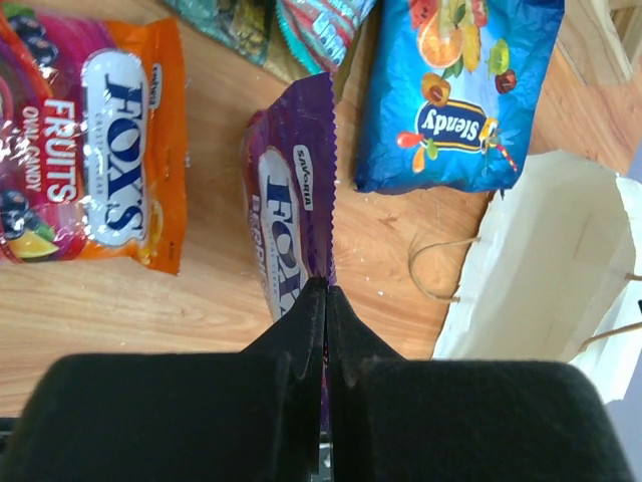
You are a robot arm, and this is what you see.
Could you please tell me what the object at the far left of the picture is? A packet of Fox's fruit candy
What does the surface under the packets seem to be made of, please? Light brown wood
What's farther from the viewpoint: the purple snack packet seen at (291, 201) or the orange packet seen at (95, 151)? the orange packet
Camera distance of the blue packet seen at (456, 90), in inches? 11.8 inches
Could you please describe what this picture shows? A black gripper is over a purple packet on a wooden surface, with other colourful packets and a white paper bag around it.
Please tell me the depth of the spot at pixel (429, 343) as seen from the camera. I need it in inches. 17.8 inches
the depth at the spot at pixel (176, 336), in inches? 10.6 inches
